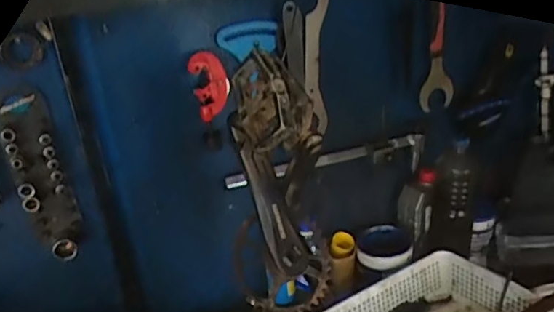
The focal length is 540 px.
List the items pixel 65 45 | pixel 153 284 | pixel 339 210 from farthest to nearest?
pixel 339 210 → pixel 153 284 → pixel 65 45

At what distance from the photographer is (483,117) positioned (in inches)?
41.30

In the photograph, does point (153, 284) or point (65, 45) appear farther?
point (153, 284)

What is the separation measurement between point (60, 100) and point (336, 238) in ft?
1.755

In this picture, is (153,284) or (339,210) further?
(339,210)

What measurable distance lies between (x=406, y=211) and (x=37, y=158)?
2.164 feet

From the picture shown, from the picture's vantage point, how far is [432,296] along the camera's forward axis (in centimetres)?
94.6

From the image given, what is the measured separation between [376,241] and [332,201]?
12.1 centimetres

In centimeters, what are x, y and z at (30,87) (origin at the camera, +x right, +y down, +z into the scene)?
(-33.6, -9.3, 73.3)

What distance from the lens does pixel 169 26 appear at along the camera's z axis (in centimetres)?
76.9

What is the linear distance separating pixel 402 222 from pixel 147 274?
499mm

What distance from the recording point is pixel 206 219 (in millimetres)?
898

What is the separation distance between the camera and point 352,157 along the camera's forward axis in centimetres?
98.1

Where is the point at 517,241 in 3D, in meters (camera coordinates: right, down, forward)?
(0.441, 0.158, 0.980)

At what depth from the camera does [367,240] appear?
1.029 meters

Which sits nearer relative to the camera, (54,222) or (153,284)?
(54,222)

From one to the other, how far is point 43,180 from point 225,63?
0.316 m

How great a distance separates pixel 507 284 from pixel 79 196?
0.673 meters

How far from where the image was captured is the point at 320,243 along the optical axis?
86.8cm

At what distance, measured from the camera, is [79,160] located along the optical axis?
2.576ft

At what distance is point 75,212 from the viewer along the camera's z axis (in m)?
0.803

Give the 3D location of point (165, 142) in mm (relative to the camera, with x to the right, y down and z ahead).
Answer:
(-171, -20, 821)

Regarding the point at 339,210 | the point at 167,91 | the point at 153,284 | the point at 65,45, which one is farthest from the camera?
the point at 339,210
